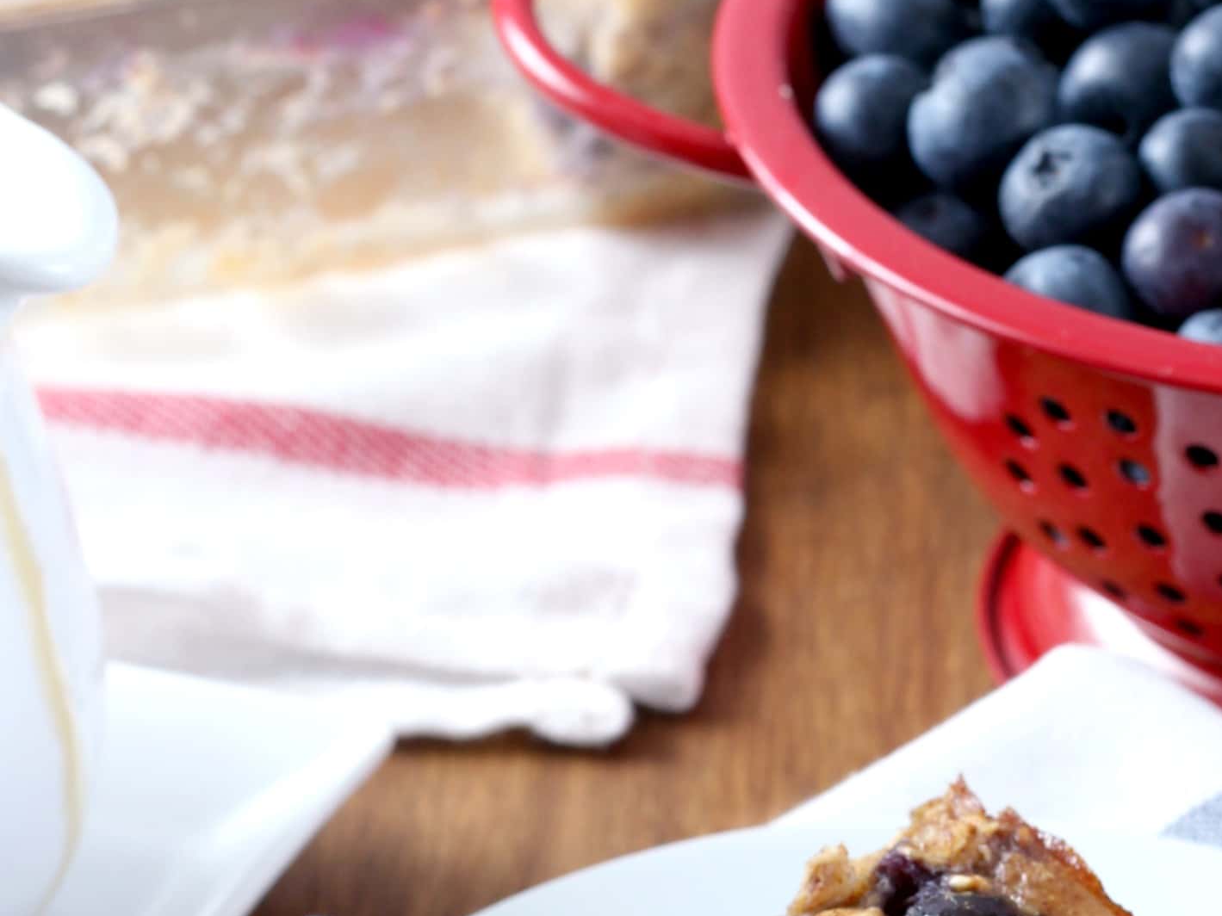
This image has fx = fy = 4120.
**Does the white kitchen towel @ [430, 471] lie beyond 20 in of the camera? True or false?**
True

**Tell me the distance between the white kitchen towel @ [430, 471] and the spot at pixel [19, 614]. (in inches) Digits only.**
7.9

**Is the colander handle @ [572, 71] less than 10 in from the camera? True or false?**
False

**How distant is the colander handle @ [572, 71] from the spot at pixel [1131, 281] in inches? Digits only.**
3.5

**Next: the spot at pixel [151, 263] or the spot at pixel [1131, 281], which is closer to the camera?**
spot at pixel [1131, 281]

